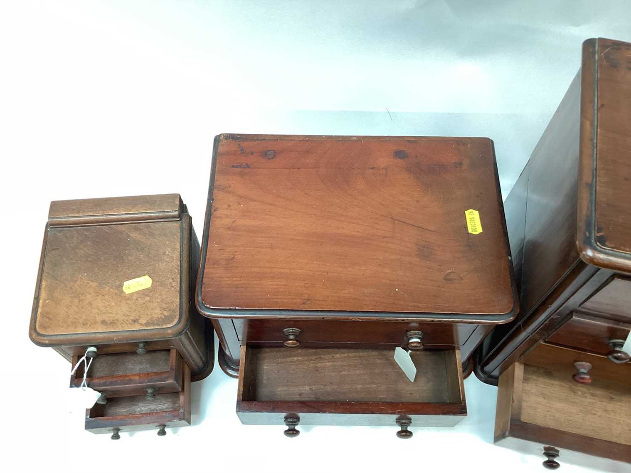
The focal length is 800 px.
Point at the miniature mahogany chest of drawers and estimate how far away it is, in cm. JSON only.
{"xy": [352, 276], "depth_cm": 77.1}
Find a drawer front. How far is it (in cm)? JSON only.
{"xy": [354, 332], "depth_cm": 81.7}
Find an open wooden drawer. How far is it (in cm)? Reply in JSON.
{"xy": [348, 389], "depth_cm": 85.5}
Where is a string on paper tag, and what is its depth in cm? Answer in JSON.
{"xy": [84, 365], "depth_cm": 82.7}
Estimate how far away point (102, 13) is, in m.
0.892
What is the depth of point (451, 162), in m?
0.841
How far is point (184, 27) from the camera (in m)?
0.903
